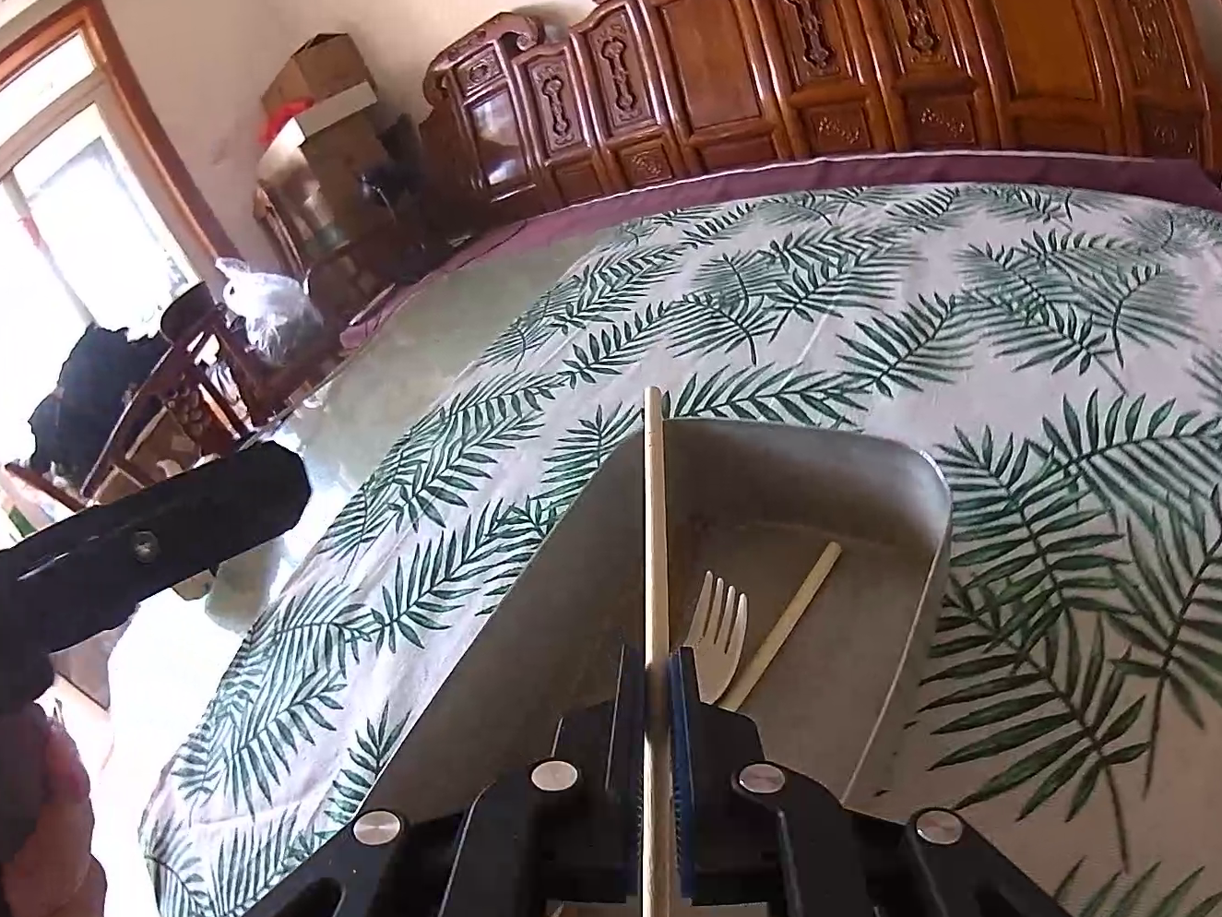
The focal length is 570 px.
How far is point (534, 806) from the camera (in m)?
0.071
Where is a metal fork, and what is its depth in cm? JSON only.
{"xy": [717, 625], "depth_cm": 20.4}
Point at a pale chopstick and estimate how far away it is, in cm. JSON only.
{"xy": [795, 609], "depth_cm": 19.5}
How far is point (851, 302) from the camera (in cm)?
31.9
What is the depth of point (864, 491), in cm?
18.0
